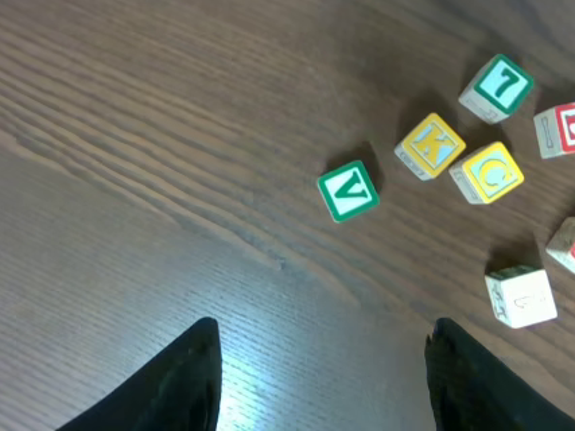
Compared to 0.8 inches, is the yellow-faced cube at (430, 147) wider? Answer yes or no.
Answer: Yes
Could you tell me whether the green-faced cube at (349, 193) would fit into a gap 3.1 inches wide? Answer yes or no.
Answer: Yes
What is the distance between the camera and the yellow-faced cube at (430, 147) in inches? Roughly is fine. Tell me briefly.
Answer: 11 inches from the camera.
